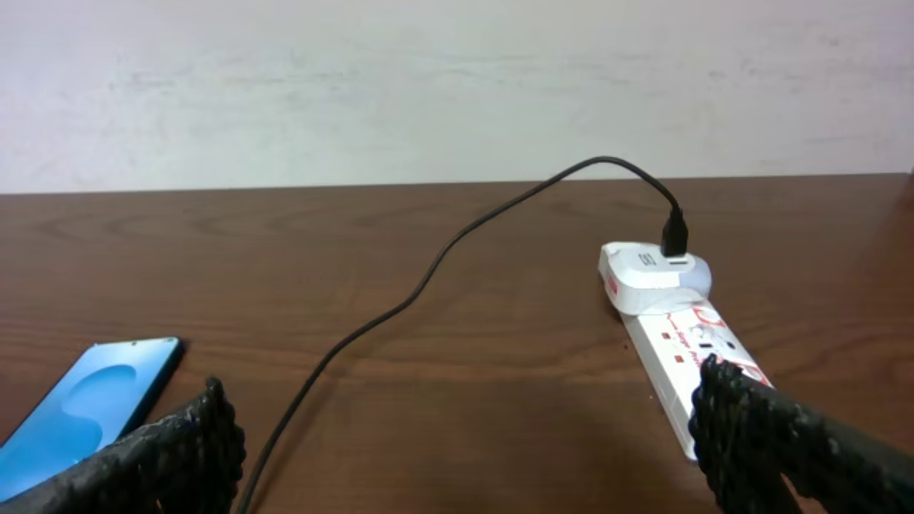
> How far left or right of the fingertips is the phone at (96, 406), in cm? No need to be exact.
Close to 24 centimetres left.
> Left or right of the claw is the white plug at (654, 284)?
Right.
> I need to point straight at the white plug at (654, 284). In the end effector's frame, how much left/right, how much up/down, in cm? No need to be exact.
The gripper should go 14 centimetres right and 8 centimetres down.
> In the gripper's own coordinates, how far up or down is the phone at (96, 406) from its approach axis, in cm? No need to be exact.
The TCP, moving up or down in the gripper's own frame to center on the phone at (96, 406), needs to go 15 centimetres down.
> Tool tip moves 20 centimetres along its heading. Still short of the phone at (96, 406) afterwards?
no
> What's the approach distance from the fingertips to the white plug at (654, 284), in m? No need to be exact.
0.21 metres from the fingertips.
